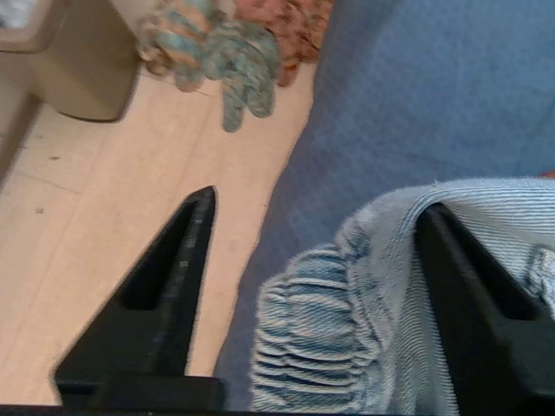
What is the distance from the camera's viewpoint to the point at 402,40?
0.749 ft

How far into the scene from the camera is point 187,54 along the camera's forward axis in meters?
0.943

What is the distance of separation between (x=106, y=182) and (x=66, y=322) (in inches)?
13.62

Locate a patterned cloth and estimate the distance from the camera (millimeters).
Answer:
[226, 52], 945 millimeters

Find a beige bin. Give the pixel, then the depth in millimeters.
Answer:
(63,63), 776 millimeters

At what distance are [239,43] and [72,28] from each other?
14.19 inches

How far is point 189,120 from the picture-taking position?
0.976 metres

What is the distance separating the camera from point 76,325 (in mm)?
887

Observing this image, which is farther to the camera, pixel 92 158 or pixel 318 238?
pixel 92 158

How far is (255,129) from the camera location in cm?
96.0

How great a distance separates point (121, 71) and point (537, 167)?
0.957 m

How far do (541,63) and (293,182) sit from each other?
0.160 meters

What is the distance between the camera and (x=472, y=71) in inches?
8.62

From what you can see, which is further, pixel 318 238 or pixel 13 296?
pixel 13 296

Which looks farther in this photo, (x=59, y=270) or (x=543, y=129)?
(x=59, y=270)

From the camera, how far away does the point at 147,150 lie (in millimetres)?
968

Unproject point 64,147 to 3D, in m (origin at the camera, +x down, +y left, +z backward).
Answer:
(-0.157, 0.547, -0.988)

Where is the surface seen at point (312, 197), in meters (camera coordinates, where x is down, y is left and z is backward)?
(-0.007, -0.021, -0.229)

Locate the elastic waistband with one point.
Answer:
(318, 329)

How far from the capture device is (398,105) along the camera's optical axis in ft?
0.733
